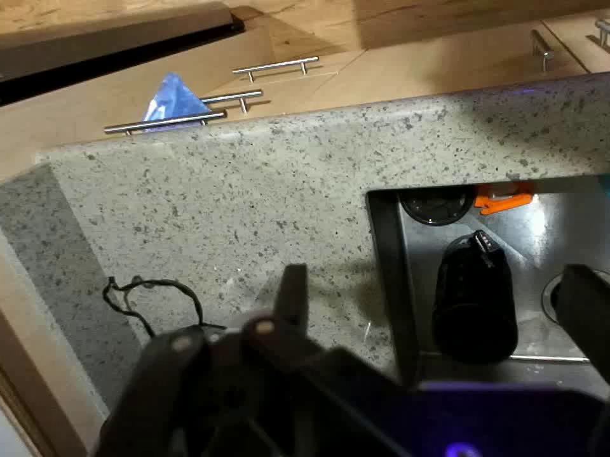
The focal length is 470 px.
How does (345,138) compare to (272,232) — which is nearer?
(345,138)

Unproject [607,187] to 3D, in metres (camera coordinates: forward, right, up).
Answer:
(0.594, 0.405, 0.055)

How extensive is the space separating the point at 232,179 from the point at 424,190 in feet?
0.905

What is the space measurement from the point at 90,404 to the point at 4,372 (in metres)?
0.153

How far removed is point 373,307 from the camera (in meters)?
0.607

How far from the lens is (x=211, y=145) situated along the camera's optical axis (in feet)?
1.862

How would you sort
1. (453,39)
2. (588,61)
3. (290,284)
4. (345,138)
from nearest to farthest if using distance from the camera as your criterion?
(290,284) < (345,138) < (588,61) < (453,39)

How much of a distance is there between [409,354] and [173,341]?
0.678 metres

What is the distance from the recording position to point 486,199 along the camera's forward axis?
2.119 ft

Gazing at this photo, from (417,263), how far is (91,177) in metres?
0.489

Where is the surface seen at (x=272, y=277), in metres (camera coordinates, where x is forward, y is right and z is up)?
(0.634, -0.043, -0.066)

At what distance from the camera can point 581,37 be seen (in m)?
0.690

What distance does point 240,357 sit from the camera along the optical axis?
113 mm

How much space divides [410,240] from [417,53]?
45.3 centimetres

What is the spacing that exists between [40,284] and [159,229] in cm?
16.4

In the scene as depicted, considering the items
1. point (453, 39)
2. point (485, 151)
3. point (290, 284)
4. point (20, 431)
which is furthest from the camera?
point (453, 39)

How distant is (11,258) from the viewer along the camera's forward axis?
2.034 ft

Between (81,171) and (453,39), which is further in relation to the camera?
(453,39)

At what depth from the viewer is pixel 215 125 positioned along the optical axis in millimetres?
570

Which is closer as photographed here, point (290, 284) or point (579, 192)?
point (290, 284)

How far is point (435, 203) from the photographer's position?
2.203 feet

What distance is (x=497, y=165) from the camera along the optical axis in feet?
1.530

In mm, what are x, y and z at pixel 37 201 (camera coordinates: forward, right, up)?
(644, -349, 35)
